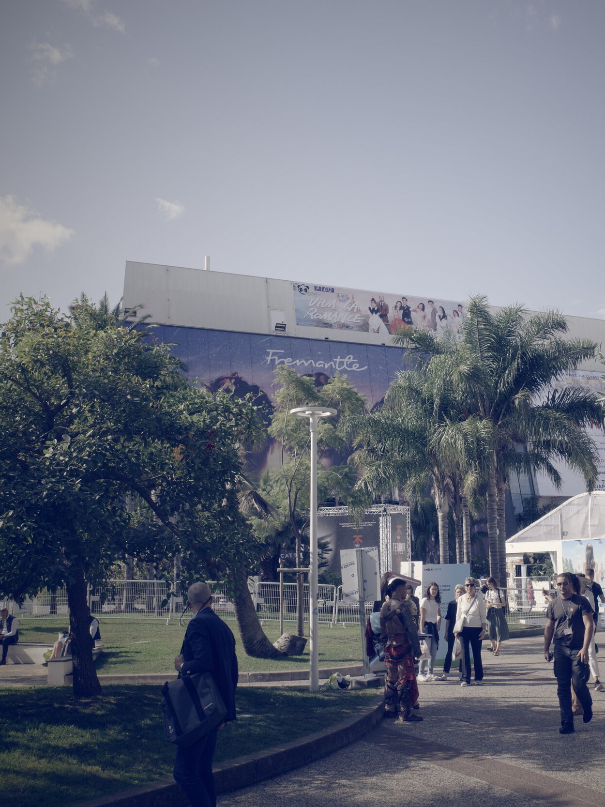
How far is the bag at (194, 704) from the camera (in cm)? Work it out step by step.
Edges: (189, 674), (189, 745)
Actual size ≈ 45.0 cm
Size in pixels = 745 − 674 = 71 px
Focal length ≈ 940 px
Distance from the camera = focal length × actual size / size in pixels = 940 × 45.0 / 71 = 595.8 cm
